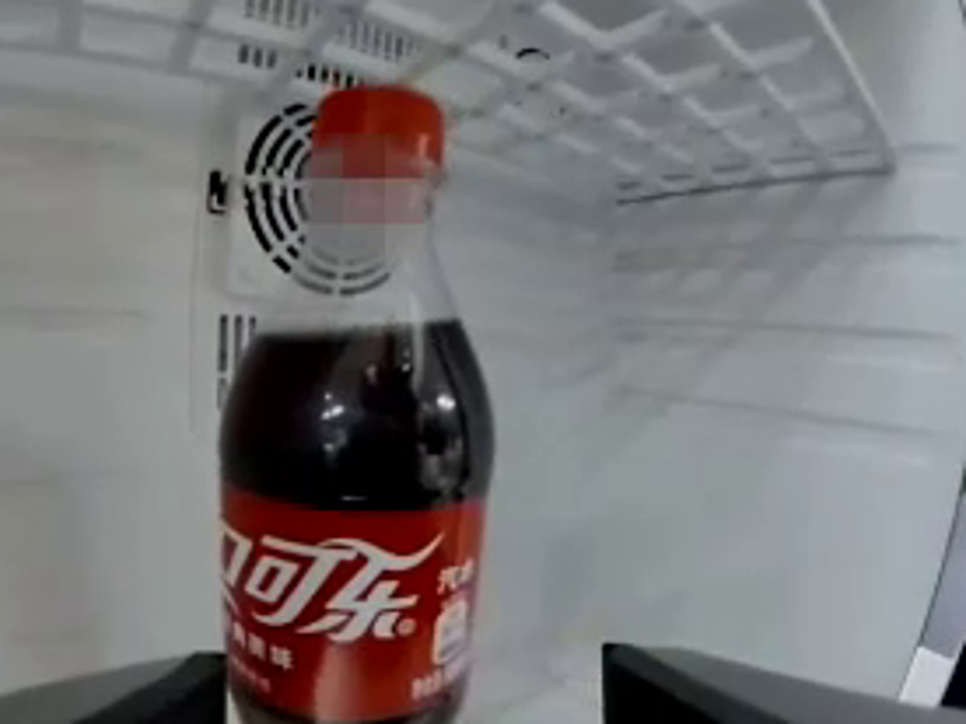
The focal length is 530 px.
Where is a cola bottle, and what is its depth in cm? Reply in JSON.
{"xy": [358, 421], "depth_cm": 8.5}
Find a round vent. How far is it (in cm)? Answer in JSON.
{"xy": [278, 152], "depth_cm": 19.0}
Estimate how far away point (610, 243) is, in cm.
30.2
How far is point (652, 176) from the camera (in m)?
0.260
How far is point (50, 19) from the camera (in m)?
0.136
